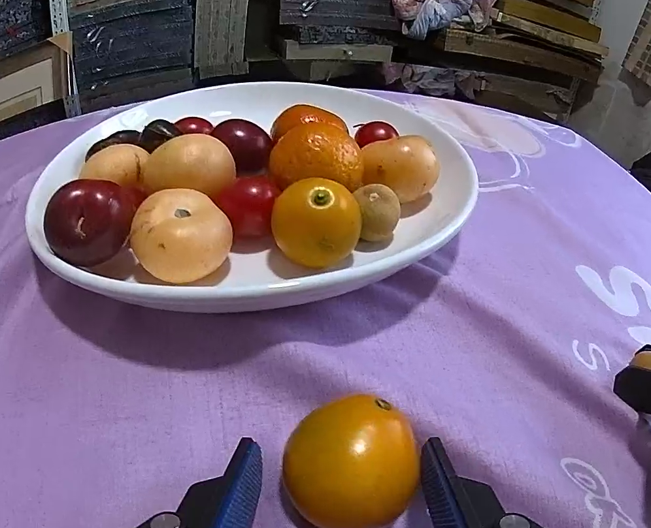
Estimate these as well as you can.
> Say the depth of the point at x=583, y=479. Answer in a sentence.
The depth of the point at x=583, y=479 is 11.2 cm.
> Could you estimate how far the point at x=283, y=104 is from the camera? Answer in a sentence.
The range from the camera to the point at x=283, y=104 is 31.1 cm.
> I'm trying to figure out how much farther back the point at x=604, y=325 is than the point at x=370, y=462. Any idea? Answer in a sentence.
The depth of the point at x=604, y=325 exceeds that of the point at x=370, y=462 by 9.1 cm.
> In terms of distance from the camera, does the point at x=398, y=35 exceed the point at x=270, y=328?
yes
